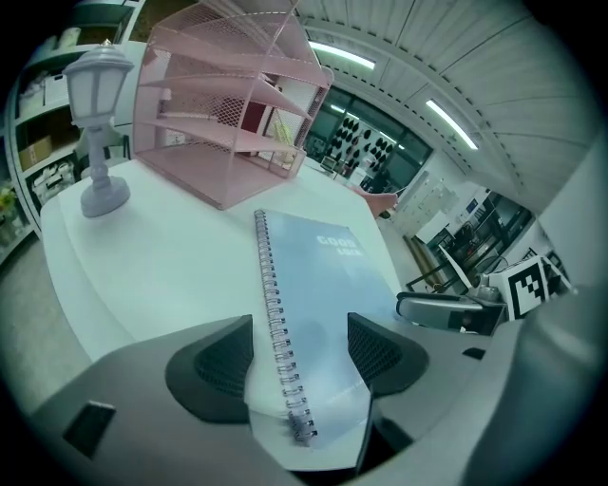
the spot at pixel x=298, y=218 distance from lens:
0.8 feet.
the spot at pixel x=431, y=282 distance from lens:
7.3 feet.
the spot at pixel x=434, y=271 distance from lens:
5.0 feet.
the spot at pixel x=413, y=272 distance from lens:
7.7 feet.
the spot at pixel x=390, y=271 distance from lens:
0.9 feet.
